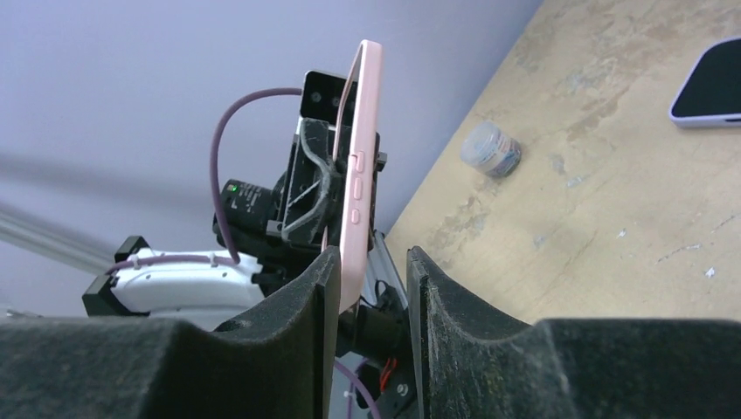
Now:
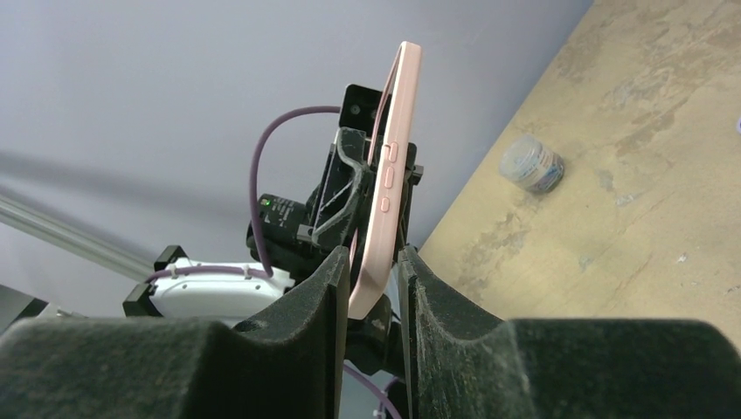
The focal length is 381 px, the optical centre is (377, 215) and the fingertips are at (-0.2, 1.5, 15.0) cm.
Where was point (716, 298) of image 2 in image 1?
[649, 268]
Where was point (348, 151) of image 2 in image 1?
[312, 145]
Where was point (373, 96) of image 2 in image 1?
[333, 83]
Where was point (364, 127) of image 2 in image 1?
[327, 117]
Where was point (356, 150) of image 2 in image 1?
[320, 143]
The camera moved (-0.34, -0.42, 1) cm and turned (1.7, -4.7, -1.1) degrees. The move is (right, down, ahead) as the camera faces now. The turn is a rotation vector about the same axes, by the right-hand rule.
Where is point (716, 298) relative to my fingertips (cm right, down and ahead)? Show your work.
Same point in image 1: (649, 268)
Lens distortion: small, but the shift is too small to rely on once the turn is undone
Depth by eye ≈ 24.9 cm
Right of the camera ≈ 22.5 cm
Down from the camera ≈ 5.5 cm
Offset = (right, down, depth) - fingertips = (22.5, 5.5, 24.9) - (-0.2, 1.5, 15.0) = (22.7, 4.0, 9.9) cm
If I closed now, would that point be between the fingertips? no
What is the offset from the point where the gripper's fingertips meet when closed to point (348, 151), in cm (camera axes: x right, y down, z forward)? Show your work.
Same point in image 1: (312, 145)
Lens distortion: small
Corrected for the turn = (312, 145) rotated by (-1.7, 4.7, 1.1) degrees = (345, 156)
Disparity in y = 156 - 151 = 5 px, too small to triangulate
Depth by eye ≈ 27.5 cm
Right of the camera = (x - centre x) · depth / focal length = (348 - 377) · 27.5 / 381 = -2.1 cm
Down from the camera = (y - centre y) · depth / focal length = (151 - 215) · 27.5 / 381 = -4.6 cm
Offset = (right, down, depth) - fingertips = (-2.1, -4.6, 27.5) - (-0.2, 1.5, 15.0) = (-1.9, -6.1, 12.5) cm
If I closed now, would that point be between the fingertips? no
